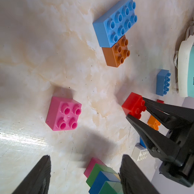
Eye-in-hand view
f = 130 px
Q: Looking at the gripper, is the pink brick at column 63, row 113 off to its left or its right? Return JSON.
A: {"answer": "left"}
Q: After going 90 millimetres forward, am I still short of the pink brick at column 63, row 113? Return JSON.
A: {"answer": false}
